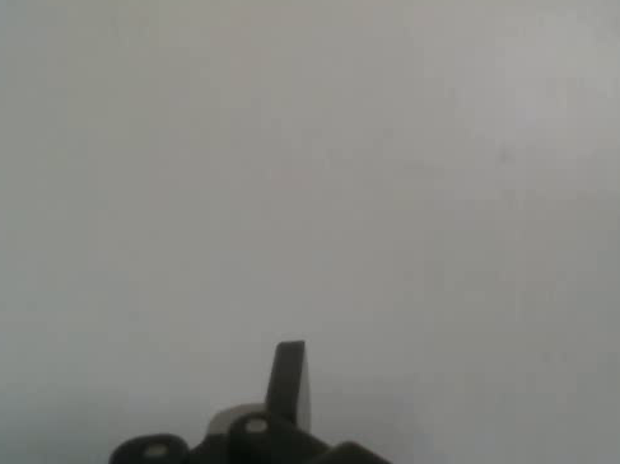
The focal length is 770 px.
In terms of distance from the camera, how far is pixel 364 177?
345 mm

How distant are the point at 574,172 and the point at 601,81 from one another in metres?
0.043

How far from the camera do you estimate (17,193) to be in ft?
1.121

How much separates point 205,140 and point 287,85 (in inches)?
1.72

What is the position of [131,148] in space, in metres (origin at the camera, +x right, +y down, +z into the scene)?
(-0.078, -0.037, 0.342)

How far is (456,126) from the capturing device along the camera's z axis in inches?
13.64

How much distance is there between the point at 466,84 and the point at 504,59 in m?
0.021

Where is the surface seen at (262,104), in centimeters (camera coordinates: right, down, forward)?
(-2.1, -5.7, 34.4)

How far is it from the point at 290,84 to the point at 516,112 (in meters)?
0.103

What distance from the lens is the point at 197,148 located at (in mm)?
343

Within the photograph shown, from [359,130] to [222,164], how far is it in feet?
0.208

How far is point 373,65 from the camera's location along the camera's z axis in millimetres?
345

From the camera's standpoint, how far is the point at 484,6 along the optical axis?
1.140ft

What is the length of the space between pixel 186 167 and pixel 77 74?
6.2 cm

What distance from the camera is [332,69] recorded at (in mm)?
345

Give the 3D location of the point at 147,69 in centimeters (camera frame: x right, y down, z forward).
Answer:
(-7.2, -7.2, 34.2)

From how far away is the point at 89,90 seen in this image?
34.2cm

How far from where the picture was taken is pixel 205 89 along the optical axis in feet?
1.125
